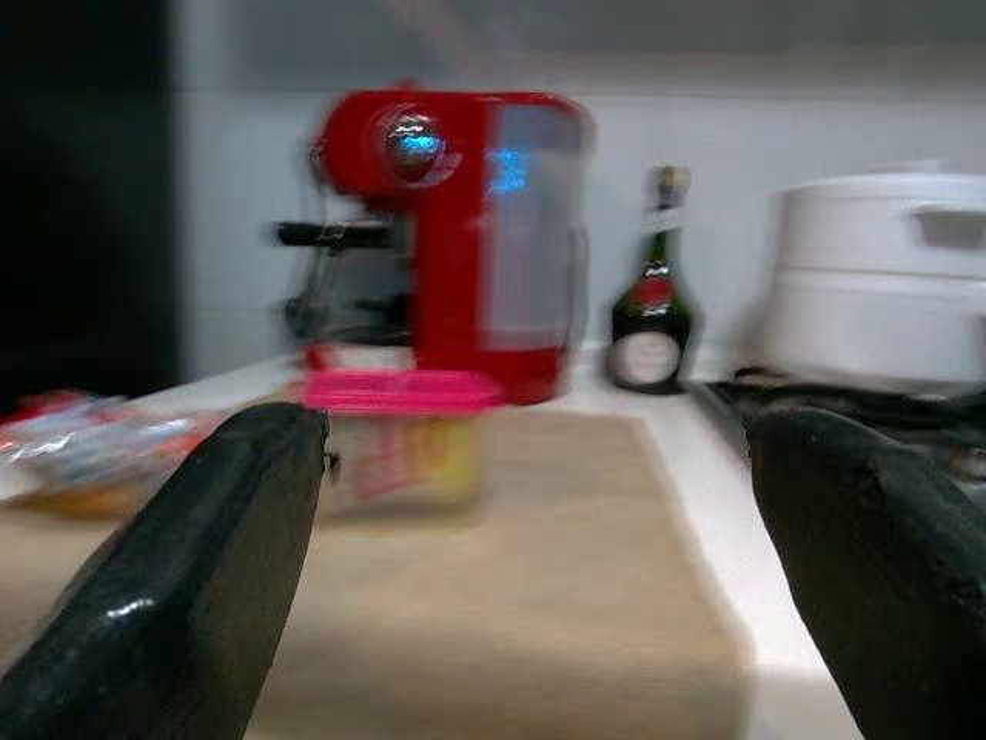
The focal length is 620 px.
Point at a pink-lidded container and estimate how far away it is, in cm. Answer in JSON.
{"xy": [402, 424], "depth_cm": 28.0}
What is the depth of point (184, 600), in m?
0.056
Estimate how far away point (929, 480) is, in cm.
6.8
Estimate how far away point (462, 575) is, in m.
0.254
